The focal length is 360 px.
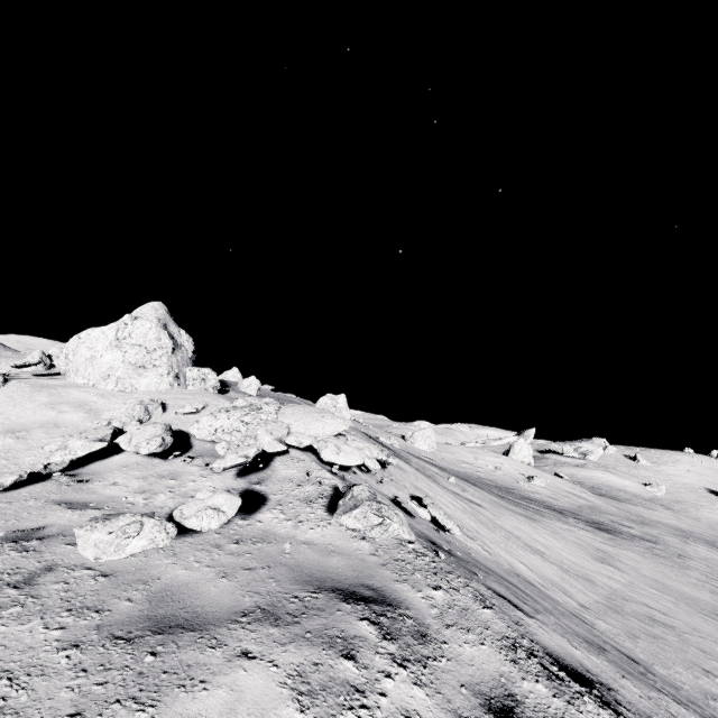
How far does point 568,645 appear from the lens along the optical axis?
14.4 feet

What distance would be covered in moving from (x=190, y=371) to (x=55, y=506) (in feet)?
20.4

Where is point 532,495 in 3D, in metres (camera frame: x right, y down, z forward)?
(15.57, 12.24, 32.25)

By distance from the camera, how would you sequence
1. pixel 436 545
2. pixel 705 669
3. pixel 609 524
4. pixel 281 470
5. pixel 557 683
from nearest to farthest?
pixel 557 683 < pixel 436 545 < pixel 281 470 < pixel 705 669 < pixel 609 524

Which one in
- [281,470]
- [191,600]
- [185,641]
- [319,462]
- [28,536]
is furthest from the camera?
[319,462]

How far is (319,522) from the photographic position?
505 centimetres

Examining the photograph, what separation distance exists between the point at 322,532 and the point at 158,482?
2762 millimetres

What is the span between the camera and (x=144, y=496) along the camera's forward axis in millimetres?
5258

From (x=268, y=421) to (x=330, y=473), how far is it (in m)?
1.49

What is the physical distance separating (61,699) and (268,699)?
1171mm

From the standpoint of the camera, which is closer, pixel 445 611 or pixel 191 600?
pixel 191 600

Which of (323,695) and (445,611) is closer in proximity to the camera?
(323,695)

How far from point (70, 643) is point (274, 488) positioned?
10.9ft

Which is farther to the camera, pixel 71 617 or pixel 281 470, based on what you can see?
pixel 281 470

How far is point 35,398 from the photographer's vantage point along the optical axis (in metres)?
7.88

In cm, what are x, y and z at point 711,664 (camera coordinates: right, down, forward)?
(890, 771, 905)

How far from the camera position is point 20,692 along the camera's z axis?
6.70 feet

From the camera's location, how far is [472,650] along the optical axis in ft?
10.9

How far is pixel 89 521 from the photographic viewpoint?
3.01 meters

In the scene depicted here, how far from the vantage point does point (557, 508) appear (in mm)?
29109

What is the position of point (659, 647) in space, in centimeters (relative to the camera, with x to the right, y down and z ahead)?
(698, 672, 835)

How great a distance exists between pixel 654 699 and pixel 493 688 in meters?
3.28

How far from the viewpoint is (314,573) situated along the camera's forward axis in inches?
152
